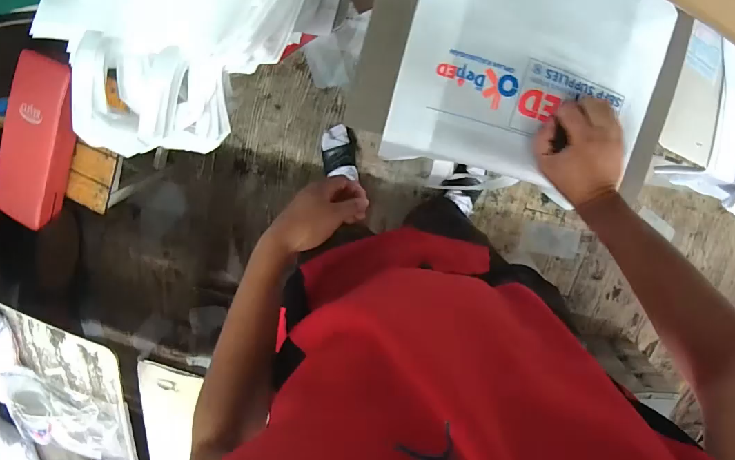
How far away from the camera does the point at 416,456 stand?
0.212 meters

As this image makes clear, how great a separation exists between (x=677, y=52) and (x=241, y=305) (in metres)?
0.583

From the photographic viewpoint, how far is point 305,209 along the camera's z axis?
0.465 metres

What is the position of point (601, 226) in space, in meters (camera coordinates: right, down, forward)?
(0.242, -0.006, 0.396)

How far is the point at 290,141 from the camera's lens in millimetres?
1303

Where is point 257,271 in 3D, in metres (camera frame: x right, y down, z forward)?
(-0.116, 0.042, 0.439)

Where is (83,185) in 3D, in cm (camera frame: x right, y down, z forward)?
(-69.6, -11.5, 86.9)

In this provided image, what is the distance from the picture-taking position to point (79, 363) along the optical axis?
653 mm

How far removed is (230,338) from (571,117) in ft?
1.377

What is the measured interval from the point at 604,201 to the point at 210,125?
0.459 meters

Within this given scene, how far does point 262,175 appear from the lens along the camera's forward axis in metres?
1.330

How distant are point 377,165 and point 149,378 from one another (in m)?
0.924

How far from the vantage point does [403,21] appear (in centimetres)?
40.7

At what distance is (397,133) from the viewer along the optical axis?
17.91 inches

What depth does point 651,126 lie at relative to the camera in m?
0.426

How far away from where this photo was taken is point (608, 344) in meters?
1.469

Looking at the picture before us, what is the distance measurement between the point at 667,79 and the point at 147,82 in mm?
611
